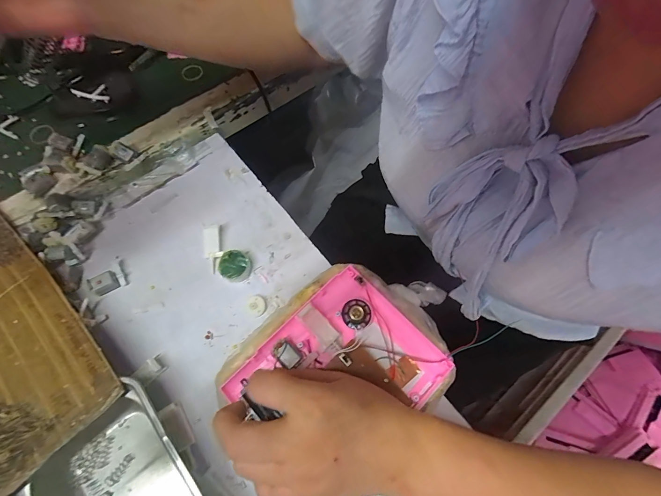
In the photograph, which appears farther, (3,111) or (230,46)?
(3,111)

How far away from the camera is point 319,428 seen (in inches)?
7.84

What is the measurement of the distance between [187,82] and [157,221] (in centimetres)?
22.8

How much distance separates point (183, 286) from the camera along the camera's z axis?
13.84 inches

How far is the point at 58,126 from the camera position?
42.8 centimetres

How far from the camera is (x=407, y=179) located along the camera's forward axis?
297 mm

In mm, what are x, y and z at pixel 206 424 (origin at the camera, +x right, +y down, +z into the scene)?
(-119, 169, 303)

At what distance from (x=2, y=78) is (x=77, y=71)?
4.43 inches

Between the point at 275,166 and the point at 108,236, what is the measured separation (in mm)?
629

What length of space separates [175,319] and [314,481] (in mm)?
219

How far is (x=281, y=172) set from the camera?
961 mm

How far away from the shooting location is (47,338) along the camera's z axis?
29.2cm

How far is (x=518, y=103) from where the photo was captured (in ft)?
0.60

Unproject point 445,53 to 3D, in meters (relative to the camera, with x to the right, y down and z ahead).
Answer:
(0.069, -0.118, 0.191)

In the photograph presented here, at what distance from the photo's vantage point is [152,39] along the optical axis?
277 millimetres

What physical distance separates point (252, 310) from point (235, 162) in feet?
0.64

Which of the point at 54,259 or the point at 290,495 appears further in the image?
the point at 54,259

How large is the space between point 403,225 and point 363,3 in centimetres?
24.0

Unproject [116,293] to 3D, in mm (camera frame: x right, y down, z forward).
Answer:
(-234, 49, 346)

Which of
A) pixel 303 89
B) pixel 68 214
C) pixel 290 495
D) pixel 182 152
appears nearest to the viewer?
pixel 290 495

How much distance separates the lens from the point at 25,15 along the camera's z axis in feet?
0.73

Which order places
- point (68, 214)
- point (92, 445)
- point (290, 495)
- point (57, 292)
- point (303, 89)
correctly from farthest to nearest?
point (303, 89), point (68, 214), point (57, 292), point (92, 445), point (290, 495)
